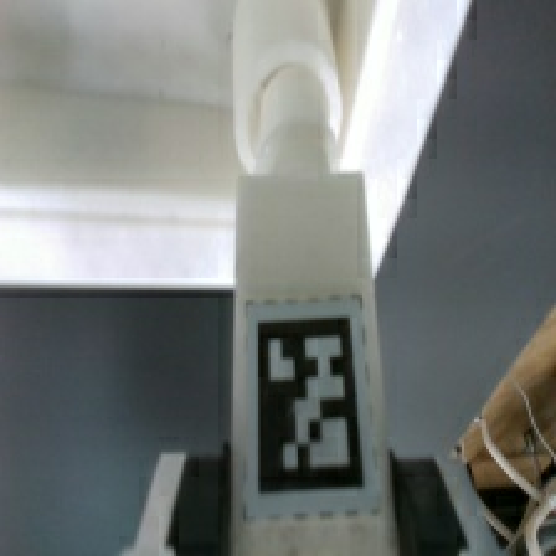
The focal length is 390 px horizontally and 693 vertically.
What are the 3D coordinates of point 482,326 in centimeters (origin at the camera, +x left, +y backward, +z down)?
(-12.7, -25.0, 1.9)

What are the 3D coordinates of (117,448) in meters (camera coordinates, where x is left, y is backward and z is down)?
(0.113, -0.270, 0.067)

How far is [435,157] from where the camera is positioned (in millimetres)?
177

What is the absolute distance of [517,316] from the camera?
0.25 metres

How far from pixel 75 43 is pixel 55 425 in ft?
0.55

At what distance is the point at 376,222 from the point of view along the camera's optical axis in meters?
0.15

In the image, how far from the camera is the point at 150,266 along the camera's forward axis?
14.7cm

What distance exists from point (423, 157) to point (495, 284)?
0.286 ft

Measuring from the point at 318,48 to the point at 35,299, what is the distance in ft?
0.52

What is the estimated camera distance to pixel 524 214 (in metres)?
0.20

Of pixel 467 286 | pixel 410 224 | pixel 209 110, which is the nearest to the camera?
pixel 209 110

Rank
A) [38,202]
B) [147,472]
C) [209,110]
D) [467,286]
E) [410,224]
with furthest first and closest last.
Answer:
[147,472] → [467,286] → [410,224] → [209,110] → [38,202]

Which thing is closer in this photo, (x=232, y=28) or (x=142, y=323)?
(x=232, y=28)

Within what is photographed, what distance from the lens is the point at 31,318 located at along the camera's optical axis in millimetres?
197

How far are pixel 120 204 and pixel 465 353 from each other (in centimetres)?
22.4

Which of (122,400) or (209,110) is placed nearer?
(209,110)

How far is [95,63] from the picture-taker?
0.14 meters

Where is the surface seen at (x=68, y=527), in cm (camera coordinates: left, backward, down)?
(17.8, -32.7, 11.9)

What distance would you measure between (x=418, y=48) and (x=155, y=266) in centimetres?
10.0

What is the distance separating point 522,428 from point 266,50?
219.0 cm

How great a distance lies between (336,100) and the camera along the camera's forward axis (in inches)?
4.66

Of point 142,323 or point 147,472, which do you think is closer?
point 142,323

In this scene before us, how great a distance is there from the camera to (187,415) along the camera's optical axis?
26.0 centimetres
